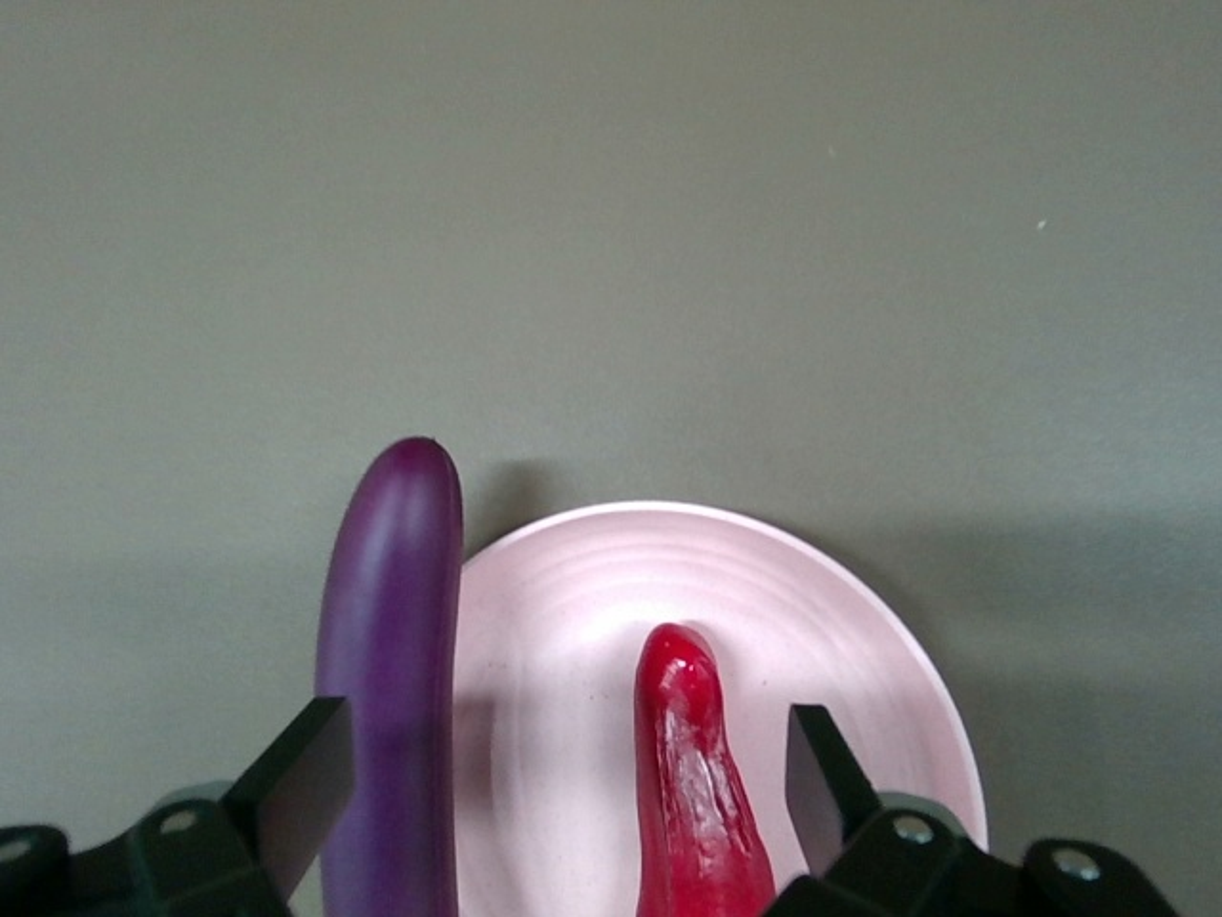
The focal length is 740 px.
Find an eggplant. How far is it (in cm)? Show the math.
Location: (388, 621)
Opposite edges: (315, 676), (451, 678)
Span in pixels = sqrt((451 - 315)^2 + (678 - 676)^2) = 136 px
Actual span ≈ 3.7 cm
Depth = focal length * actual span / span in pixels = 740 * 3.7 / 136 = 20.1 cm
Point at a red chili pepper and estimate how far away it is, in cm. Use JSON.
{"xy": [707, 868], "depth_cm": 21.6}
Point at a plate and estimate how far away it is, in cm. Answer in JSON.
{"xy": [562, 600], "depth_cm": 26.1}
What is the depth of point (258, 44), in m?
0.311
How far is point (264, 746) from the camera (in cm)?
28.2
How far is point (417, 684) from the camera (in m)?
0.199
